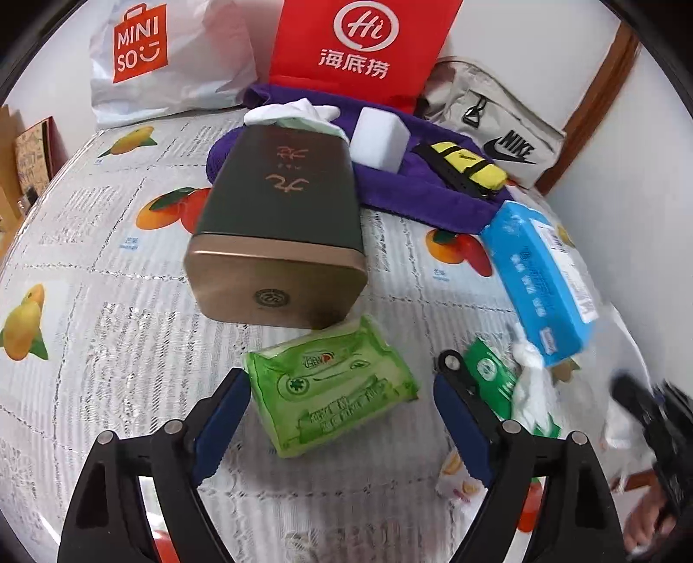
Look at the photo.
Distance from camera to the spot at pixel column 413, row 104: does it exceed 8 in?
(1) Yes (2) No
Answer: 1
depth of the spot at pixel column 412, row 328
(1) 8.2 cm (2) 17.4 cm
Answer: 2
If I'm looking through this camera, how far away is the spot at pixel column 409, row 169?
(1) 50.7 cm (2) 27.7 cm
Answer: 2
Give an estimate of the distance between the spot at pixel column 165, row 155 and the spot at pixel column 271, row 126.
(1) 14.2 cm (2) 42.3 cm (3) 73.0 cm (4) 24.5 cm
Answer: 1
